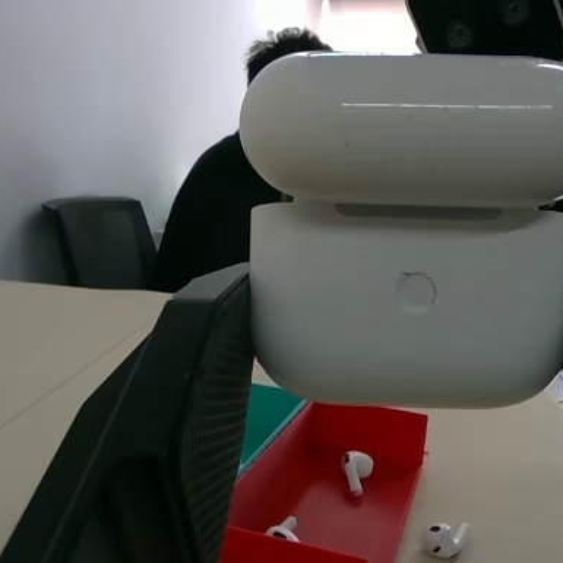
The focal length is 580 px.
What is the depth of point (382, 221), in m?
0.09
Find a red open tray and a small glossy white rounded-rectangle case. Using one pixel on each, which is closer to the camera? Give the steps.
Red open tray: at (338, 481), depth ≈ 34.5 cm
Small glossy white rounded-rectangle case: at (413, 296), depth ≈ 8.7 cm
Comparison: 8.7 < 34.5
Closer: small glossy white rounded-rectangle case
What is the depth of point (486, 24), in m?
0.17
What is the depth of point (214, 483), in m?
0.07
